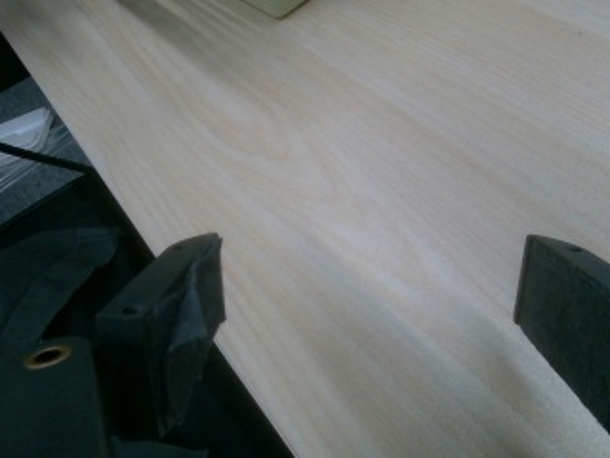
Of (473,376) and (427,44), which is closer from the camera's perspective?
(473,376)

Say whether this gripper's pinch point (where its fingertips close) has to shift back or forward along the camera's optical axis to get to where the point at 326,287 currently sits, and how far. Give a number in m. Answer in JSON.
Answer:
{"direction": "forward", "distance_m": 0.027}

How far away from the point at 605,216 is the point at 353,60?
12.2 cm

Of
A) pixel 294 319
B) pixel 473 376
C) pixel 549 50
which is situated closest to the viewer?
pixel 473 376

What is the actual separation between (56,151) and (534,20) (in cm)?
123.4

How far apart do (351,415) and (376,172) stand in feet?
0.279

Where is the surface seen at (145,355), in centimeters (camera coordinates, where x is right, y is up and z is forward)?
(-2.4, -1.9, 6.5)

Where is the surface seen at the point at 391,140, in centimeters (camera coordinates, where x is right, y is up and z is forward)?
(3.4, 3.5, 16.2)

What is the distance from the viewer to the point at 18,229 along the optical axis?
427 millimetres

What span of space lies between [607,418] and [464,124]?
0.384 ft

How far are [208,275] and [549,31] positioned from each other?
17.7 cm

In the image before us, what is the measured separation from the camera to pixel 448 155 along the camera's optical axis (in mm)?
152

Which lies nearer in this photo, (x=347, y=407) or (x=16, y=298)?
(x=347, y=407)

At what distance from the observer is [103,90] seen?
22.0 centimetres

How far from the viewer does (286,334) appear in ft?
0.439

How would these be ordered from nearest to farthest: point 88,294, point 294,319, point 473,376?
point 473,376, point 294,319, point 88,294

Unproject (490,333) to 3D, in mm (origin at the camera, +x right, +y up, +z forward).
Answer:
(55, -31, 119)

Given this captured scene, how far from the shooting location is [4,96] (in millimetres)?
1273

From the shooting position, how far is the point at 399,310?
12.9 cm

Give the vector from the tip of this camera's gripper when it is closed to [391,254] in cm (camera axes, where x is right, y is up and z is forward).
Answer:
(1.4, -0.2, 2.7)

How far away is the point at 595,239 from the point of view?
0.409ft

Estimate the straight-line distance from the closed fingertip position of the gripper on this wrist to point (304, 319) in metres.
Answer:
0.037

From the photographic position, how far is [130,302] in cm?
6.9

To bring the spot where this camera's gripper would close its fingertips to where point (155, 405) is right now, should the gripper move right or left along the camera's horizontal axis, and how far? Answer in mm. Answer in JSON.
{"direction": "left", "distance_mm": 39}

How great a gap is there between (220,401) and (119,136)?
0.463 ft

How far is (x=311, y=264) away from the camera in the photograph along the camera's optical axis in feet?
0.473
